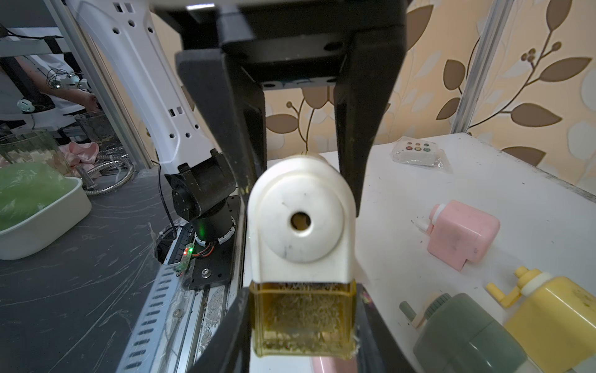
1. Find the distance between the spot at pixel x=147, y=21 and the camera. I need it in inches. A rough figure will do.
It's about 10 in away.
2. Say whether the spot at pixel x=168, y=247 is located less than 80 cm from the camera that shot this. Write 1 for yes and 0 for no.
1
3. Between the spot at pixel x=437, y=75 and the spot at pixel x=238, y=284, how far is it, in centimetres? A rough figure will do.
Looks like 76 cm.
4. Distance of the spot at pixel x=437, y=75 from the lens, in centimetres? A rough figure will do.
That's 64 cm.
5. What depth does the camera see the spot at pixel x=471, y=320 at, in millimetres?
Looks like 186 mm.
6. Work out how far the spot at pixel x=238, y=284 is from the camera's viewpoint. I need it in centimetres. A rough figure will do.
The spot at pixel x=238, y=284 sits about 32 cm away.
